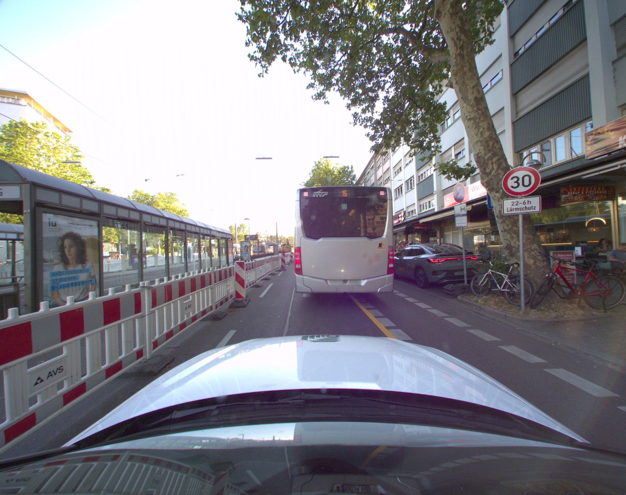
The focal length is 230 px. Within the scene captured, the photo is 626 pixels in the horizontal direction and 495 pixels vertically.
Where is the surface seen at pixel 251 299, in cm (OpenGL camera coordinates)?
(-194, -155, -688)

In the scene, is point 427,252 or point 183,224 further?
point 183,224

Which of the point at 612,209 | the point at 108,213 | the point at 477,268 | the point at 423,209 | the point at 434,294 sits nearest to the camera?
the point at 108,213

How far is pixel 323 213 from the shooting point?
227 inches

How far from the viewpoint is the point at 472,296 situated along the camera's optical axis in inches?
248

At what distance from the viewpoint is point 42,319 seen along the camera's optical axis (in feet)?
13.4

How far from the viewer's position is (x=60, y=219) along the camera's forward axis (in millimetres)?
4467

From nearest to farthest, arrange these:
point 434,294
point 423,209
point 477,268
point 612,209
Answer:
point 477,268 < point 434,294 < point 612,209 < point 423,209

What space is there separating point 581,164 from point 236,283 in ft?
34.6

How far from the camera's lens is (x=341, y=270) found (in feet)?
18.9

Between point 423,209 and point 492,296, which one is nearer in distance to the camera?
point 492,296

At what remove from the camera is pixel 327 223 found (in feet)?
19.1

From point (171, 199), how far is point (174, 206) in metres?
7.08

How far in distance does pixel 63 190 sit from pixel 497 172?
30.2ft

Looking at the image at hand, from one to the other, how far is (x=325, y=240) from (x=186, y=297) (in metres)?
3.21

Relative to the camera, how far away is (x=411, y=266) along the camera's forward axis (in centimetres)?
915

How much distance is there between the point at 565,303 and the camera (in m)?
4.96

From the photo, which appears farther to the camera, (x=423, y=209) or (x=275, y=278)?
(x=423, y=209)

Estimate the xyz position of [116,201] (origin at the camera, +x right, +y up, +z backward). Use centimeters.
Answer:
(-522, 115, -609)

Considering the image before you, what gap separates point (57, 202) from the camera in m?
4.40

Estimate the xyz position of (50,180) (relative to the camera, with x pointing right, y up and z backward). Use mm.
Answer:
(-5140, 1241, -4509)

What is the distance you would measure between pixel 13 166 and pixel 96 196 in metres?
1.42

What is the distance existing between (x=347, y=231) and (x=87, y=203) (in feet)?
19.0
